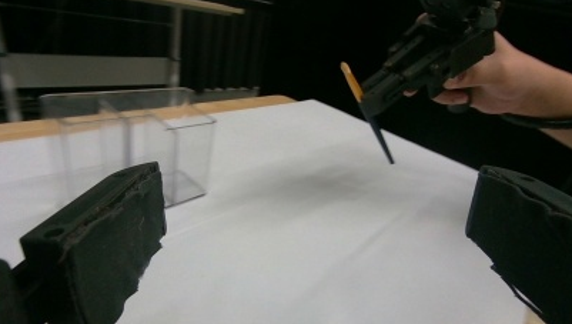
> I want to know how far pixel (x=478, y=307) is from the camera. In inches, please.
approximately 11.0 in
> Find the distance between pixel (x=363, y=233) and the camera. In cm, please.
approximately 34.0 cm
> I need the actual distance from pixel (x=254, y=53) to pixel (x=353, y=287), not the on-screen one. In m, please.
approximately 2.657 m
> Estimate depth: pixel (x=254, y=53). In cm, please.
approximately 268.8 cm
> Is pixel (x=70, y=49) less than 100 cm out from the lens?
no
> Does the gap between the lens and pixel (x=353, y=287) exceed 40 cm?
no
